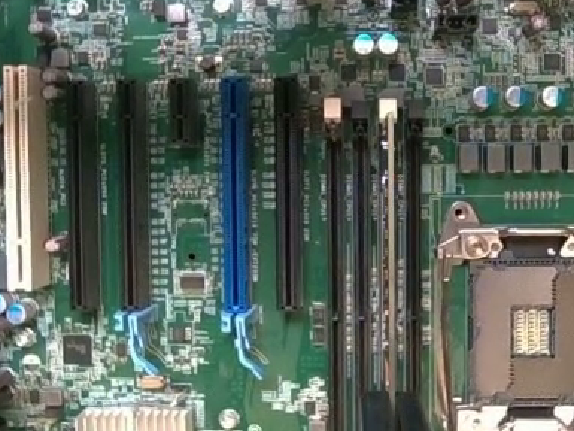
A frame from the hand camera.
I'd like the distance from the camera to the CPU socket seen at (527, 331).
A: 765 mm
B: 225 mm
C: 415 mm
B
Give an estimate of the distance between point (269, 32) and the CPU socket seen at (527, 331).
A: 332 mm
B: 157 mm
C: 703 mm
B
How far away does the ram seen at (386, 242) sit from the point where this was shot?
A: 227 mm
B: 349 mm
A
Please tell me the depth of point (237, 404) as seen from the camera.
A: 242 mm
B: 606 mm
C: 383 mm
A
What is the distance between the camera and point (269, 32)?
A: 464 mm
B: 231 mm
B
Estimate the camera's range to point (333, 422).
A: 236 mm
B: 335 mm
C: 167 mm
A
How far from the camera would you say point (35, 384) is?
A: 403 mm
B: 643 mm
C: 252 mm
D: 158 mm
C
